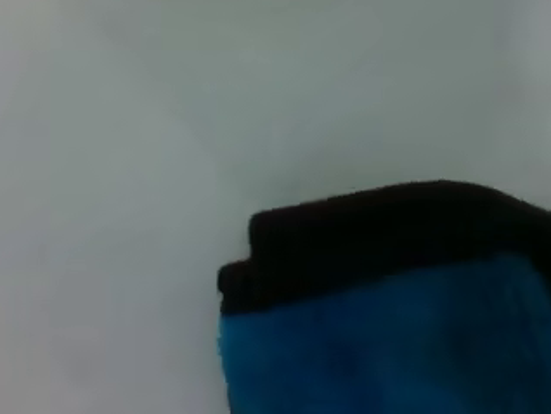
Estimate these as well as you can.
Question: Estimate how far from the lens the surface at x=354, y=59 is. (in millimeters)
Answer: 208 millimeters

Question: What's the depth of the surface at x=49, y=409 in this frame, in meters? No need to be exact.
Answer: 0.19 meters

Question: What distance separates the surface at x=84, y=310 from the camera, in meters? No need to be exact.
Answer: 0.20 meters

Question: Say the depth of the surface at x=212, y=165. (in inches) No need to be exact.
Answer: 8 inches

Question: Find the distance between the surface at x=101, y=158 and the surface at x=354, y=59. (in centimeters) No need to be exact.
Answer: 5 centimeters

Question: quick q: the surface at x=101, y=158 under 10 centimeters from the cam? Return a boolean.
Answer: false

